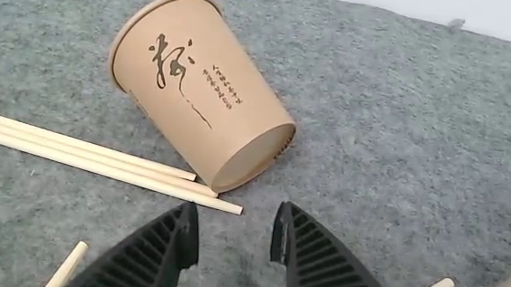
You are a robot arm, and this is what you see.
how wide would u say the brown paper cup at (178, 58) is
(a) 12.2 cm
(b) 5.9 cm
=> b
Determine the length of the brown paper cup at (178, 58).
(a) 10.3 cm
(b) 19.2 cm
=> a
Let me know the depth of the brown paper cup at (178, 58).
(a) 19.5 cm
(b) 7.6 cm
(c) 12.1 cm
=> a
